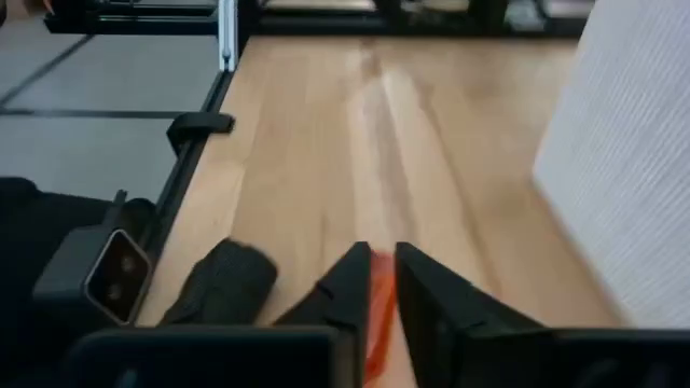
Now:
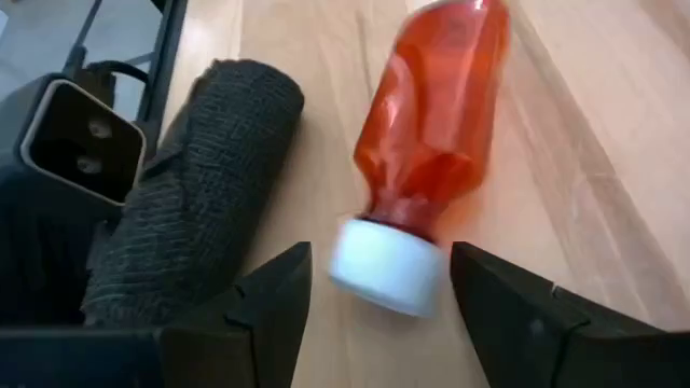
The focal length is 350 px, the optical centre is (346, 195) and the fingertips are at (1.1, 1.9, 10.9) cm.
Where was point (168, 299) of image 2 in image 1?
out of view
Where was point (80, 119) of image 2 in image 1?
[119, 257]
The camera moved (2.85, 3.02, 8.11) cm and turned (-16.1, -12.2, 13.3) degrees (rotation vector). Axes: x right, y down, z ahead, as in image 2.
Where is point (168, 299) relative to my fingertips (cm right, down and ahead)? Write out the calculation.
In image 1: out of view, so can't triangulate
Depth by eye ≈ 10.3 cm
Right of the camera = (x − centre x) × depth ÷ focal length = (168 − 346) × 10.3 ÷ 350 = -5.2 cm
Down from the camera = (y − centre y) × depth ÷ focal length = (299 − 195) × 10.3 ÷ 350 = 3.1 cm
Offset = (right, down, depth) − fingertips = (-5.2, 3.1, 10.3) − (1.1, 1.9, 10.9) = (-6.3, 1.2, -0.6) cm
Would closing now pinch that exact spot? no
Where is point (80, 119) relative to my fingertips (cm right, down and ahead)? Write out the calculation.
In image 1: (119, 257)
Lens distortion: small
Without the rotation = (119, 257) rotated by (16.1, 12.2, -13.3) degrees = (224, 194)
Parallax in x = 224 − 80 = 144 px
Pixels from centre = 224 − 346 = -122 px
Depth = (focal length × move right − pixels from centre × move ahead) ÷ parallax = (350 × 2.85 − (-122) × 8.11) ÷ 144 = (997.5 − (-989.42)) ÷ 144 = 1986.92 ÷ 144 = 13.8 cm
Right of the camera = (x − centre x) × depth ÷ focal length = (80 − 346) × 13.8 ÷ 350 = -10.5 cm
Down from the camera = (y − centre y) × depth ÷ focal length = (119 − 195) × 13.8 ÷ 350 = -3.0 cm
Offset = (right, down, depth) − fingertips = (-10.5, -3.0, 13.8) − (1.1, 1.9, 10.9) = (-11.6, -4.9, 2.9) cm
Would closing now pinch that exact spot? no
